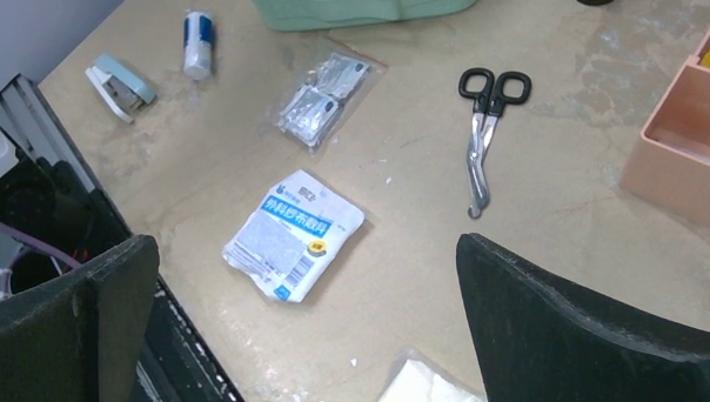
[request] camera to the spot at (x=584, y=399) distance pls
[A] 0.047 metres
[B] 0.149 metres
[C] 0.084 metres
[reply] [C] 0.084 metres
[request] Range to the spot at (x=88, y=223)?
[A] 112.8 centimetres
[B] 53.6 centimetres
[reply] [B] 53.6 centimetres
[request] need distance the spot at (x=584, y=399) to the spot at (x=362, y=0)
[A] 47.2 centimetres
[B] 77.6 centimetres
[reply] [A] 47.2 centimetres
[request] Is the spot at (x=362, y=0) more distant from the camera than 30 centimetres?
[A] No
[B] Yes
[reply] [B] Yes
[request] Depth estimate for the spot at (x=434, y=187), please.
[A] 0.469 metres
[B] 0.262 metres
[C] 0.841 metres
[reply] [A] 0.469 metres
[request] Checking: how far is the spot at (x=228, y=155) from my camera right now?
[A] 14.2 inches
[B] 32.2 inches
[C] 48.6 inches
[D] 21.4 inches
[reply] [D] 21.4 inches
